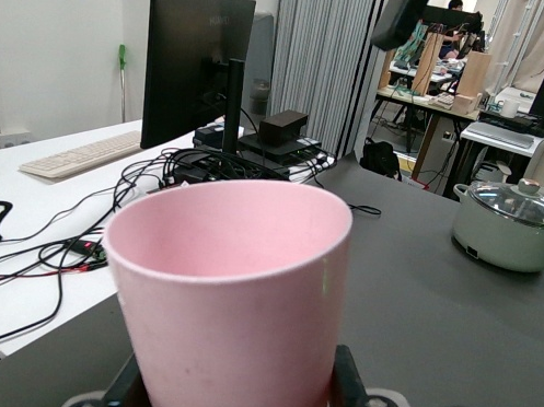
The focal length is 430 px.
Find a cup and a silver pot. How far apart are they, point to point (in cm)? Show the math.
Cup: pixel (253, 402), depth: about 10.8 cm
Silver pot: pixel (511, 227), depth: about 93.4 cm
Offset across the image: about 54.0 cm
Depth offset = 93.4 - 10.8 = 82.6 cm
Distance = sqrt(offset across the image^2 + depth offset^2) = sqrt(54.0^2 + 82.6^2) = 98.7 cm
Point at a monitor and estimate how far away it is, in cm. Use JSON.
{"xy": [197, 33], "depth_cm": 95.7}
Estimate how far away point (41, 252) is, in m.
0.801
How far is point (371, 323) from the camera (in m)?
0.761
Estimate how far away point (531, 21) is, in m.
3.151
